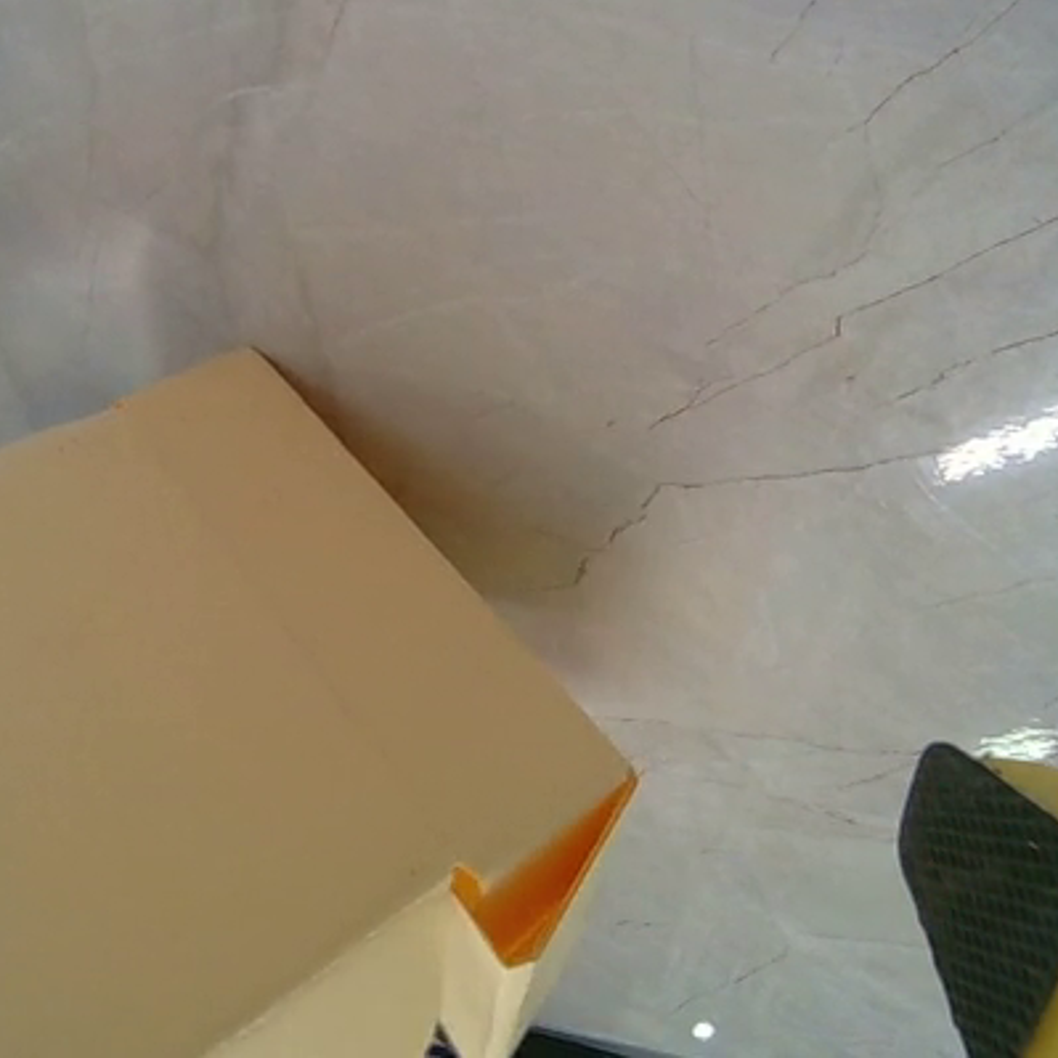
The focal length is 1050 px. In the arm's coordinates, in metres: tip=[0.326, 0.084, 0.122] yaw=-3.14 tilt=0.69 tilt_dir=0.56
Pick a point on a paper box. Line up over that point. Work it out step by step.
Paper box: at (258, 799)
Where the gripper would land: (839, 207)
Offset right in the picture: about -0.052 m
Offset up in the picture: about -0.104 m
Picture right, in the arm's axes = (cos(yaw), sin(yaw)) = (cos(-3.14), sin(-3.14)) = (-1.000, -0.002)
Picture up, in the arm's axes = (-sin(yaw), cos(yaw)) = (0.002, -1.000)
Move = offset right * picture right + offset up * picture up = -0.052 * (-1.000, -0.002) + (-0.104) * (0.002, -1.000) = (0.052, 0.104) m
Target = tip + move = (0.326, 0.084) + (0.052, 0.104) = (0.378, 0.188) m
Distance to move = sqrt(0.052^2 + 0.104^2) = 0.116 m
Lined up before moving (within 0.02 m)? 0.116 >= 0.02, so no
